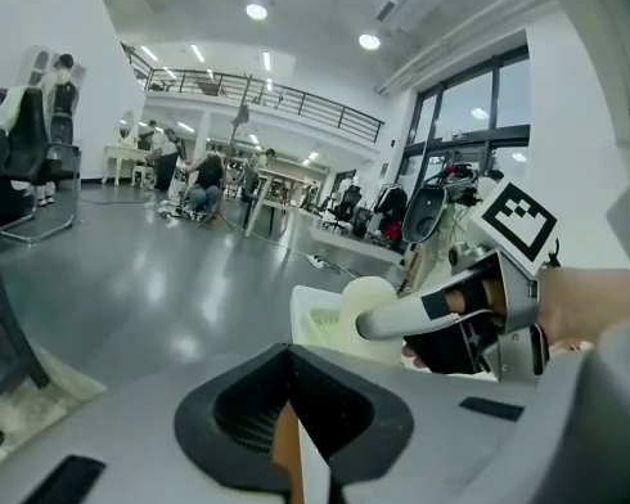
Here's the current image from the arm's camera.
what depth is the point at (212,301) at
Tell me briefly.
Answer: Close to 0.94 meters.
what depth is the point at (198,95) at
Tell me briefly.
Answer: Close to 4.05 meters.
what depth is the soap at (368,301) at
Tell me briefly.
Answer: Close to 0.19 meters.
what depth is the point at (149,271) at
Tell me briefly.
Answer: Close to 0.91 meters.
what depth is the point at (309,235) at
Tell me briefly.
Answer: Close to 3.38 meters.
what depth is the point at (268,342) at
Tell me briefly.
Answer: Close to 0.83 meters.
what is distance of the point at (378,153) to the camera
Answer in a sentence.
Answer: That's 5.70 meters.
